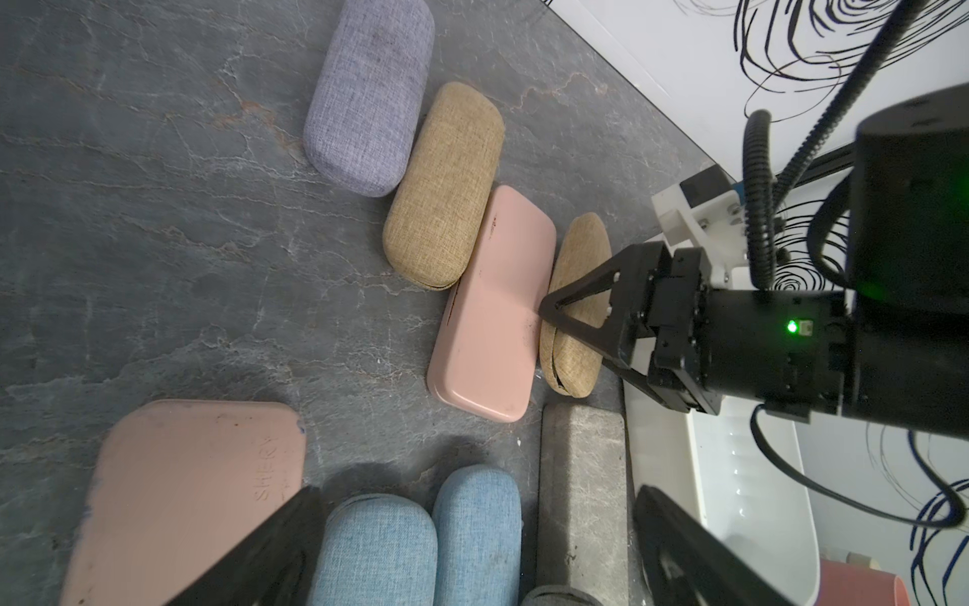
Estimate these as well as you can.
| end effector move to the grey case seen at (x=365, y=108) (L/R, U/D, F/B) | 6.8 centimetres left; 9.5 centimetres up; 16.5 centimetres forward. |
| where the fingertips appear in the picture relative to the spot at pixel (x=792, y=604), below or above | Above. |
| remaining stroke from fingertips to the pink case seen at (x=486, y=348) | 12.5 centimetres. |
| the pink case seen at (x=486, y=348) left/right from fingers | 0.3 centimetres right. |
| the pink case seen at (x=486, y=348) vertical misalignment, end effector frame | 3.6 centimetres down. |
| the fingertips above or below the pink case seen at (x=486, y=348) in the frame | Below. |
